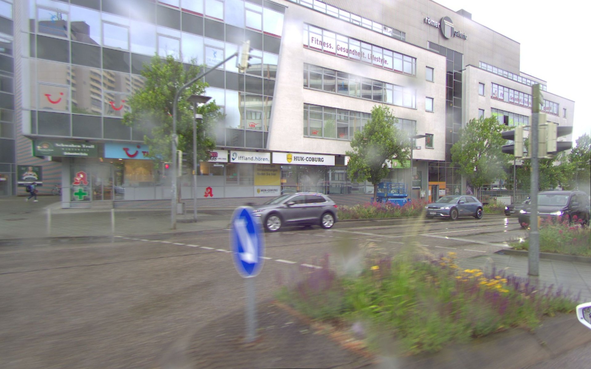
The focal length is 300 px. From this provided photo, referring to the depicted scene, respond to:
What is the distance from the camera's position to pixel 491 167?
36813mm

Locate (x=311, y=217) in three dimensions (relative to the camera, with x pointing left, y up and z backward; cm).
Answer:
(-63, -128, -1330)

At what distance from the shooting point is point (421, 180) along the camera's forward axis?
3891cm

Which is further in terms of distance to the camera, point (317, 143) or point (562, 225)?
point (317, 143)

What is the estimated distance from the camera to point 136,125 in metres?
20.3

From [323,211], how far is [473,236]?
589 centimetres

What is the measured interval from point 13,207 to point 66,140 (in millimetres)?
6159

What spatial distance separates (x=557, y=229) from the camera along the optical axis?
7688 mm

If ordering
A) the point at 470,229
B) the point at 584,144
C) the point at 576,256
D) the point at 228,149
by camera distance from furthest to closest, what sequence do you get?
1. the point at 584,144
2. the point at 228,149
3. the point at 470,229
4. the point at 576,256

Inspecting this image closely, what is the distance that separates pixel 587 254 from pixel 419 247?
5.61 metres

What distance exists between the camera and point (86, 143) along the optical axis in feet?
62.8

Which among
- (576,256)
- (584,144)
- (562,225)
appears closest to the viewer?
(576,256)

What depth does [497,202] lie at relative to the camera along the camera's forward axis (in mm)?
29305

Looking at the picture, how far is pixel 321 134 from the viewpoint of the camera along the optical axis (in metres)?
28.7

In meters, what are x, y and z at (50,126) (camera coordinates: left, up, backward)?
(14.66, 3.43, -17.99)

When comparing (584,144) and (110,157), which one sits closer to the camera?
(110,157)

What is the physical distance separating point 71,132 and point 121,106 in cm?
325

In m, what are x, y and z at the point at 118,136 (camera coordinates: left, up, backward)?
(11.68, 3.16, -19.78)

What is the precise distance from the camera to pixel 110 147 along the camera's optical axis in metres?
20.0

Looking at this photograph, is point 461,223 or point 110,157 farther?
point 110,157

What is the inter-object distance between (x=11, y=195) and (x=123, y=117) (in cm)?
2202

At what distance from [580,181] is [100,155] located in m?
70.4

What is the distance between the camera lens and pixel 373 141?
25421mm
